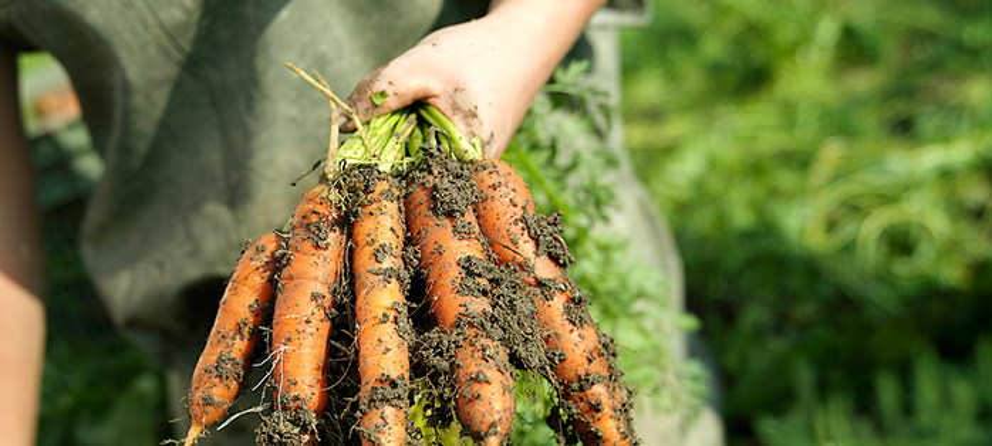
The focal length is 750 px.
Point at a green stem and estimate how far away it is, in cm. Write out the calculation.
Pixel: (452, 134)
Edges: (419, 102), (479, 159)
Apparent size = sqrt((479 - 419)**2 + (159 - 102)**2) = 83 px
Actual size ~ 5.1 cm
Depth = focal length * actual size / apparent size = 750 * 5.1 / 83 = 46.1 cm
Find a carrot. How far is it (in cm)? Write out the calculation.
Pixel: (309, 301)
Edges: (300, 426), (323, 182)
Apparent size = sqrt((323 - 300)**2 + (426 - 182)**2) = 245 px
Actual size ~ 14.8 cm
Depth = focal length * actual size / apparent size = 750 * 14.8 / 245 = 45.3 cm
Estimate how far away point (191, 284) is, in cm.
60.9
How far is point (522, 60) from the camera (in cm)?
48.0
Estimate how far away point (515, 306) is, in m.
0.446
